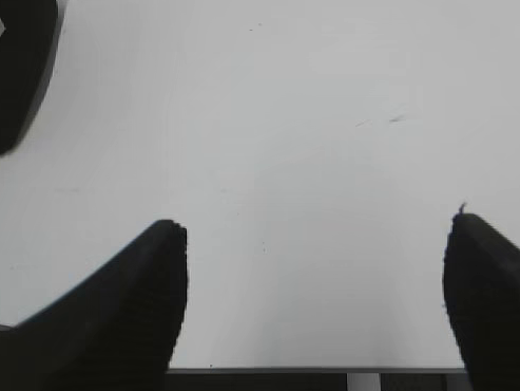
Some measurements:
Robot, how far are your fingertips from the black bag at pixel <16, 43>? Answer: 13.9 in
